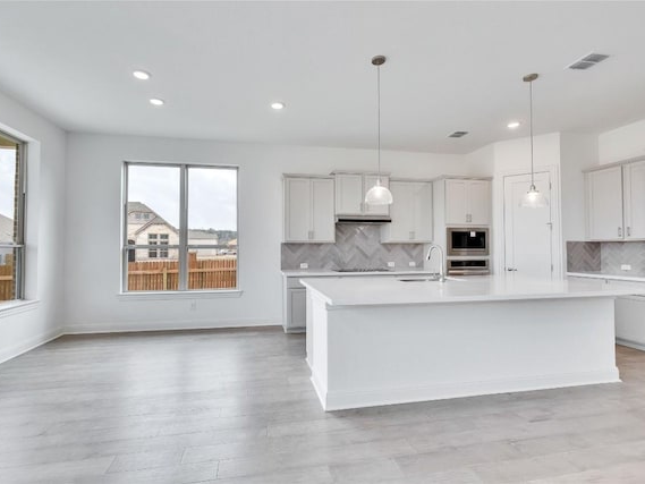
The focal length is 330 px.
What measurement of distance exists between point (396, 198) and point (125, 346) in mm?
4261

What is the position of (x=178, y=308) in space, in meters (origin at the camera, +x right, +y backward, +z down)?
(-2.11, -4.81, 0.98)

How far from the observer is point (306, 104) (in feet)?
12.2

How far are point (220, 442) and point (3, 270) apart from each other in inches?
138

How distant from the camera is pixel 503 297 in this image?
2.42m

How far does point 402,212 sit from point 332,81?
8.75 feet

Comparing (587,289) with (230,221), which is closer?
(587,289)

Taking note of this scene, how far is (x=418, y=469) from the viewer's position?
183cm

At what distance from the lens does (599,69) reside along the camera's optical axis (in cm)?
308

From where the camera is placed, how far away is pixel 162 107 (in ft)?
12.2

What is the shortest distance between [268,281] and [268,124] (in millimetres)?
2282

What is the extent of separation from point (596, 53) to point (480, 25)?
118cm

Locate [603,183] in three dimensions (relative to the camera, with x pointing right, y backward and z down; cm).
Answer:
(366, -452, -77)

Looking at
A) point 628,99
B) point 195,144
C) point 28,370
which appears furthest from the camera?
point 195,144

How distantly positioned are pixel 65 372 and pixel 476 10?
4540mm

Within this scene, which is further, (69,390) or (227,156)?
(227,156)

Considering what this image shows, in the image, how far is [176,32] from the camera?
241cm

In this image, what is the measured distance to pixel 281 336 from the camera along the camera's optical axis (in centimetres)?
447

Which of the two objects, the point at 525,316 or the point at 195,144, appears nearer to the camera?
the point at 525,316

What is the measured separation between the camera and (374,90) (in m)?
3.39

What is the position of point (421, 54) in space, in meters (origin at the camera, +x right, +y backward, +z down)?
(0.80, -2.77, -1.53)

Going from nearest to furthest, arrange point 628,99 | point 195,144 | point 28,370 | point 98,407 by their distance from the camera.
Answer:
1. point 98,407
2. point 28,370
3. point 628,99
4. point 195,144

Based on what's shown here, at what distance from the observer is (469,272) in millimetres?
5105
